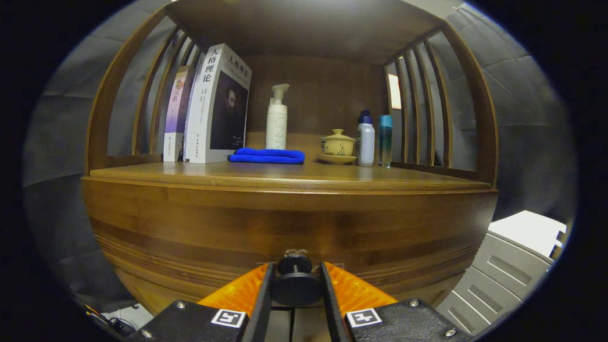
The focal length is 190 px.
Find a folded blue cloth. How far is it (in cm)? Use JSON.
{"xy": [267, 156], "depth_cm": 33.9}
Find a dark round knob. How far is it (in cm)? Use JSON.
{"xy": [295, 278], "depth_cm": 11.2}
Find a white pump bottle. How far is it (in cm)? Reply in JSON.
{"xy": [276, 117], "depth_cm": 36.8}
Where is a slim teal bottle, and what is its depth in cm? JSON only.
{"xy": [385, 132], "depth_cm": 39.6}
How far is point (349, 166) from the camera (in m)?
0.35
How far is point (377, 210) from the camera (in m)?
0.15
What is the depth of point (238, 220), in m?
0.14
